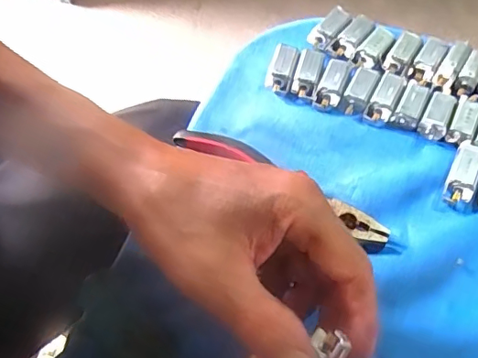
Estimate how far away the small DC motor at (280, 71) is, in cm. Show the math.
Endpoints: (290, 45), (274, 92)
Physical size ≈ 3.9 cm
Size in pixels = √((290 - 274)² + (92 - 45)²) = 50 px
Focal length ≈ 510 px
Depth = focal length × physical size / size in pixels = 510 × 3.9 / 50 = 39.8 cm
